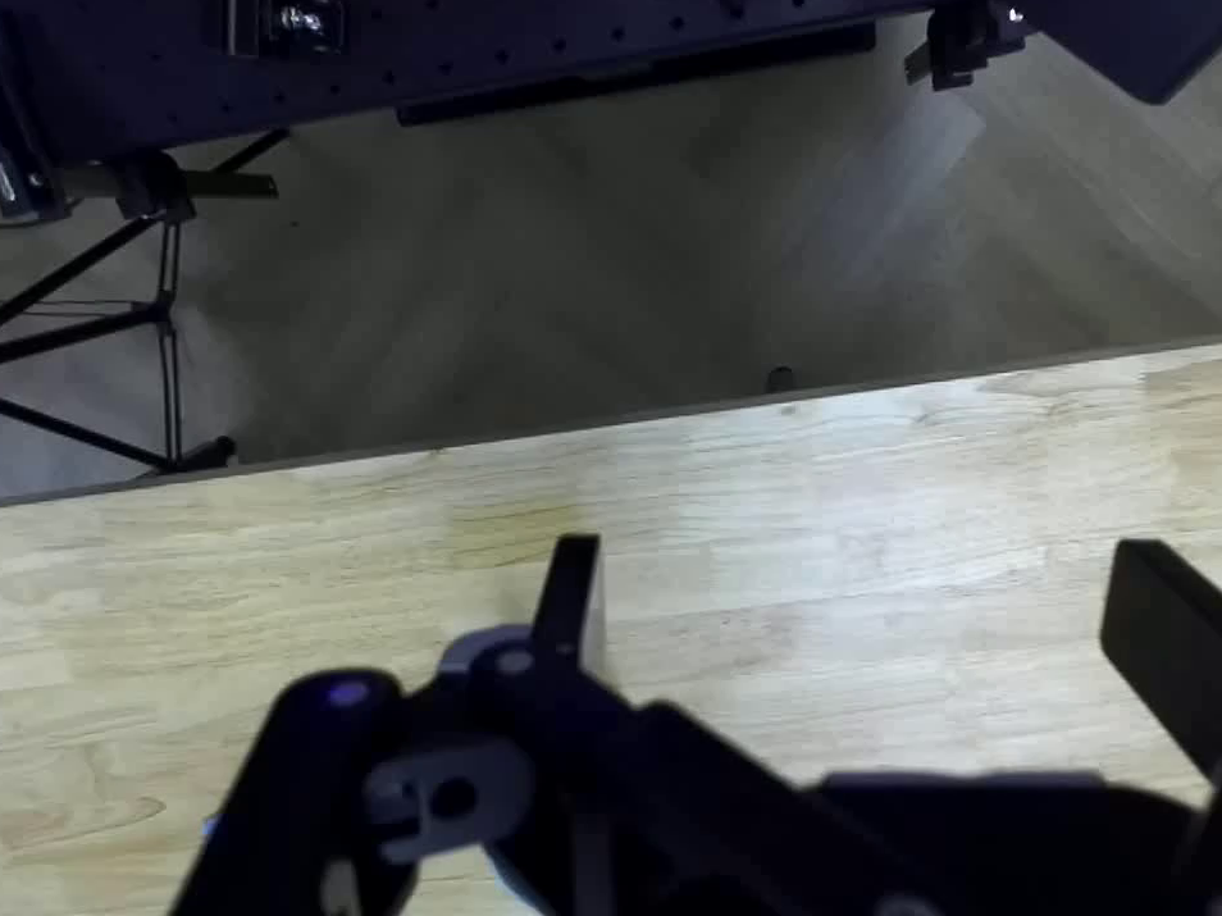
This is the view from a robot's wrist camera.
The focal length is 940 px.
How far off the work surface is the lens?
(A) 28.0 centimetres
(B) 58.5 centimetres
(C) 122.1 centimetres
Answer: (B) 58.5 centimetres
